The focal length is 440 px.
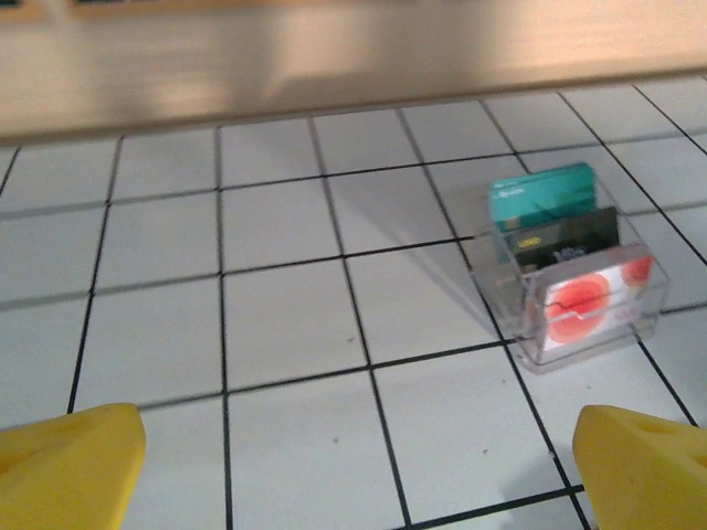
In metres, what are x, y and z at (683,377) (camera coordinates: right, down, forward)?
(0.232, 0.077, 0.303)

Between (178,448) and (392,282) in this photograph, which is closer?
(178,448)

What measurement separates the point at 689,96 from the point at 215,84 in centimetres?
55.2

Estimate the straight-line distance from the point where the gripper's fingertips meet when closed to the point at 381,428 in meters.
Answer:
0.198

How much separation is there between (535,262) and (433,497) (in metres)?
0.168

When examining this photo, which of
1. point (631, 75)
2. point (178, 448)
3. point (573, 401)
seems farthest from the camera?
point (631, 75)

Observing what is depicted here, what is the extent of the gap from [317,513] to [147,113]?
0.432 meters

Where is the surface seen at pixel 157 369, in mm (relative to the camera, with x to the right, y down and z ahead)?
(-134, 71, 301)

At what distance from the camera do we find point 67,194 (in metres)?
0.402

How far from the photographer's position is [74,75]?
43.0 cm

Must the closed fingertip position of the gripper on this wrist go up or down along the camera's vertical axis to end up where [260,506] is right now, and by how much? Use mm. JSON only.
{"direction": "down", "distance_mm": 104}

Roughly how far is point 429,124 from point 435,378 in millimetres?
291

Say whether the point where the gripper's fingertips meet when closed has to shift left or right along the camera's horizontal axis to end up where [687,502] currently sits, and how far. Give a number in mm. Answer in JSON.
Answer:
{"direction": "right", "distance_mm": 49}

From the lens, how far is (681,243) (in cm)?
37.7

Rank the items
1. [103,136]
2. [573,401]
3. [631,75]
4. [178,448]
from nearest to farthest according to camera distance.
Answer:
1. [178,448]
2. [573,401]
3. [103,136]
4. [631,75]

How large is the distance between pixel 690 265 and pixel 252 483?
0.382 metres

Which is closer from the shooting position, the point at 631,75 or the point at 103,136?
the point at 103,136

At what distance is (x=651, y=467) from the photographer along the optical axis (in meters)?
0.072

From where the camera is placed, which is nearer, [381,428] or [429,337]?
[381,428]

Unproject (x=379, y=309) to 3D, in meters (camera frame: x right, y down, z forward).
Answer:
(0.021, 0.032, 0.333)

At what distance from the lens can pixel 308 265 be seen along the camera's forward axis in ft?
1.170

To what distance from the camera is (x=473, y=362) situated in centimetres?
30.7

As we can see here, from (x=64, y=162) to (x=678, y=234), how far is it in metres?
0.581

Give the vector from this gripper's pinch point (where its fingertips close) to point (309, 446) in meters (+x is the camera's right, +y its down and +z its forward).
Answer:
(-0.027, 0.078, 0.178)

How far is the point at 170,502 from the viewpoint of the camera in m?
0.251

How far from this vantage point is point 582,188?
1.066 feet

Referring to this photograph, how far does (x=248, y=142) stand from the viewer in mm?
450
